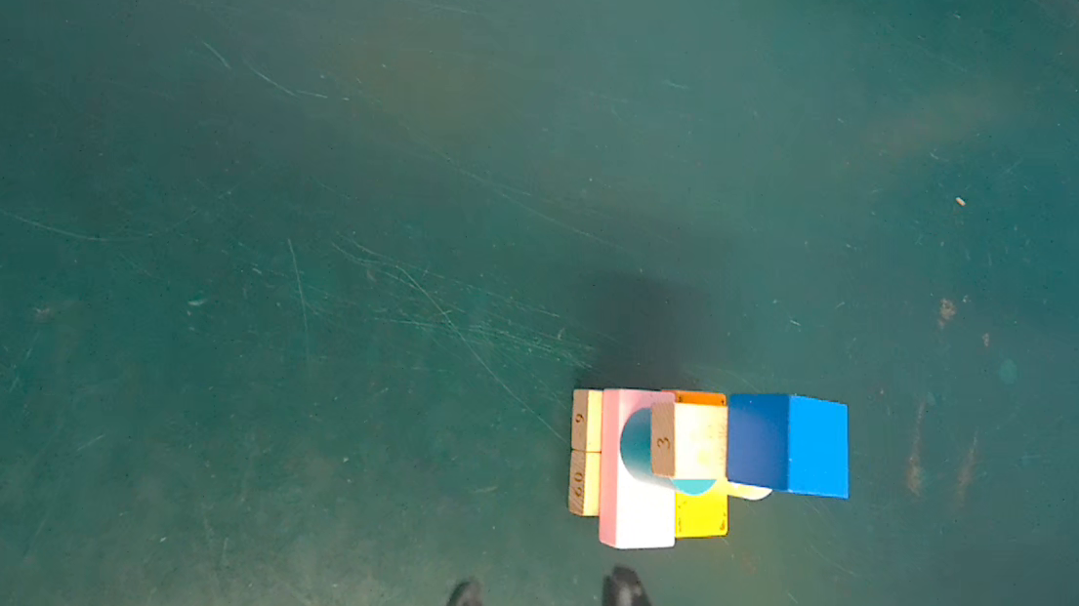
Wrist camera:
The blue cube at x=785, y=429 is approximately 4.0 cm in width.
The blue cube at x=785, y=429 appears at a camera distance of 22.3 cm.
